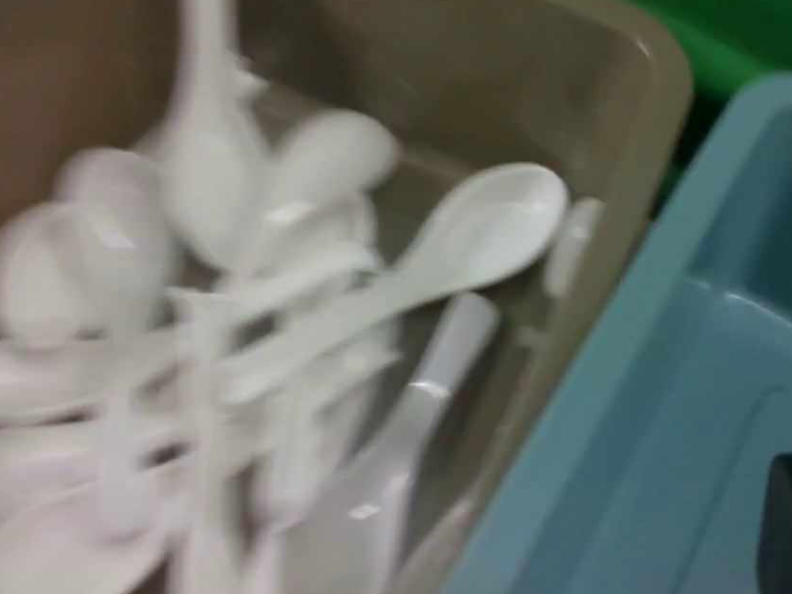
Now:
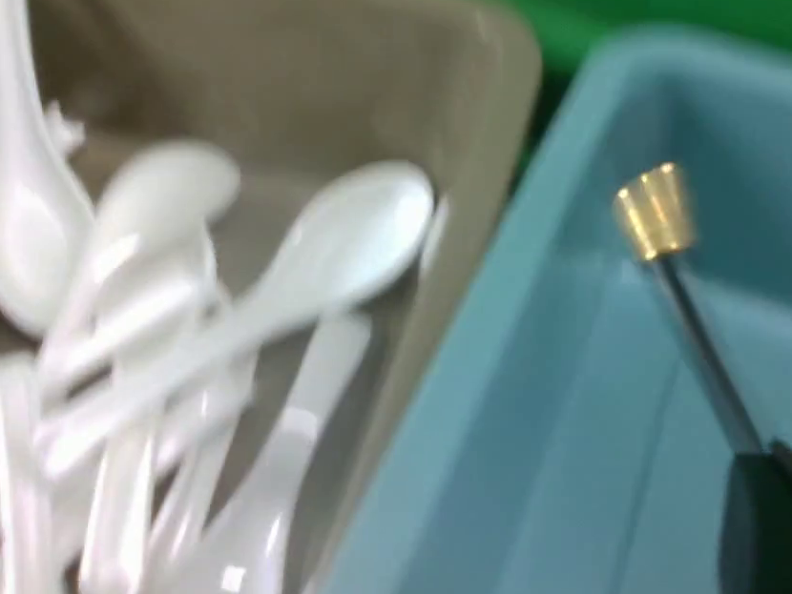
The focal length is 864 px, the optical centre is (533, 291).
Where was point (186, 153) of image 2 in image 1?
[351, 124]
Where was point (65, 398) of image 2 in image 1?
[239, 333]
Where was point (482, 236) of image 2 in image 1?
[622, 258]
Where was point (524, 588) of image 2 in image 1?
[602, 565]
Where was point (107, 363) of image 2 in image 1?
[276, 308]
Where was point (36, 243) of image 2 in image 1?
[221, 190]
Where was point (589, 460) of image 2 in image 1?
[676, 459]
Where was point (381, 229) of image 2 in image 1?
[519, 219]
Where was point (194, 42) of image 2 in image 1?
[381, 30]
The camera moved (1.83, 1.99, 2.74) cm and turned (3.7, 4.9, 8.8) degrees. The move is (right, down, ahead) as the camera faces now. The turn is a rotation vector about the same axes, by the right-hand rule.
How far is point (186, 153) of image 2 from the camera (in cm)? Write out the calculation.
In image 1: (351, 124)
Lens distortion: small
Without the rotation = (351, 124) rotated by (-3.7, -4.9, -8.8) degrees = (255, 214)
Parallax in x = 255 - 186 = 69 px
Pixels from centre = 255 - 533 = -278 px
Depth = (focal length * move right - pixels from centre * move ahead) / parallax = (864 * 1.83 - (-278) * 2.74) / 69 = (1581.12 - (-761.72)) / 69 = 2342.84 / 69 = 34.0 cm
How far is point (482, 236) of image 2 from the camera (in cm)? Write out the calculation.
In image 1: (622, 258)
Lens distortion: small
Without the rotation = (622, 258) rotated by (-3.7, -4.9, -8.8) degrees = (546, 306)
Parallax in y = 306 - 236 = 70 px
Pixels from centre = 306 - 291 = 15 px
Depth = (focal length * move down - pixels from centre * move ahead) / parallax = (864 * 1.99 - 15 * 2.74) / 70 = (1719.36 - 41.1) / 70 = 1678.26 / 70 = 24.0 cm
